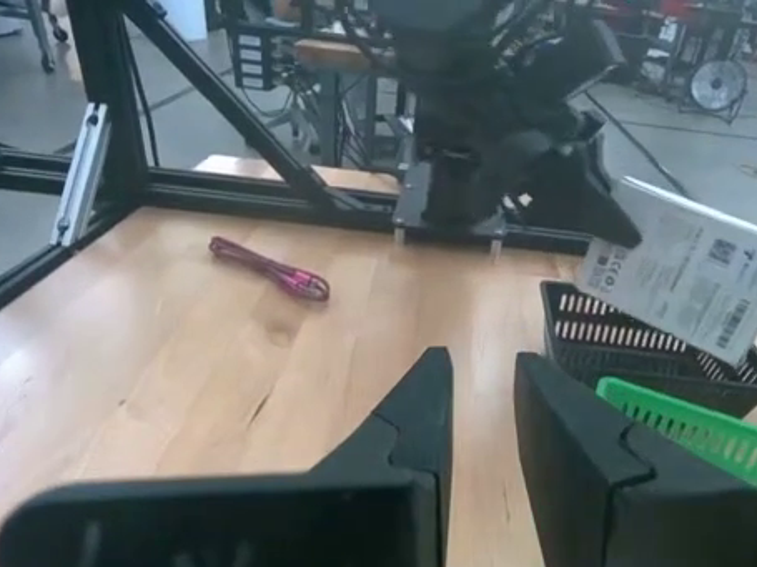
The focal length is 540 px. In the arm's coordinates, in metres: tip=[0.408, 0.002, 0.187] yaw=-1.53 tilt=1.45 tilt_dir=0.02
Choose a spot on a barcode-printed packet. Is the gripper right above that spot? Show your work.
Barcode-printed packet: at (689, 265)
Going straight down, the gripper lands: below the picture
Offset right in the picture ≈ 0.158 m
Offset up in the picture ≈ 0.237 m
Picture right, in the arm's axes = (cos(yaw), sin(yaw)) = (cos(-1.53), sin(-1.53)) = (0.041, -0.999)
Picture up, in the arm's axes = (-sin(yaw), cos(yaw)) = (0.999, 0.041)
Move = offset right × picture right + offset up × picture up = 0.158 × (0.041, -0.999) + 0.237 × (0.999, 0.041) = (0.243, -0.148) m
Target = tip + move = (0.408, 0.002) + (0.243, -0.148) = (0.651, -0.146) m
Length of the move = √(0.243² + (-0.148)²) = 0.285 m
Lined up (within 0.02 m)? 0.285 ≥ 0.02, so no
